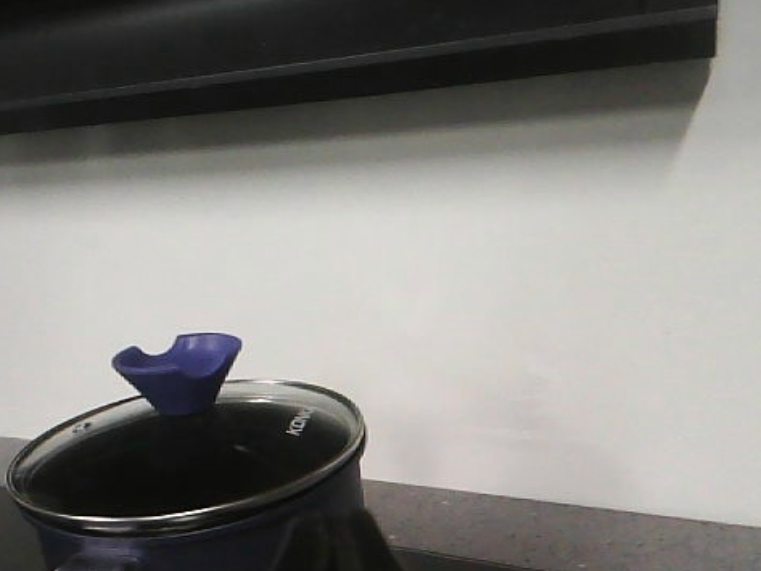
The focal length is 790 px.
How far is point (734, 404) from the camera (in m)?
0.508
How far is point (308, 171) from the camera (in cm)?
58.8
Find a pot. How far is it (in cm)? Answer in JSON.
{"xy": [203, 510], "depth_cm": 30.6}
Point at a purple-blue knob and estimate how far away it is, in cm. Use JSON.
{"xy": [180, 378], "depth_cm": 35.6}
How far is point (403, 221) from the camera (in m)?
0.567
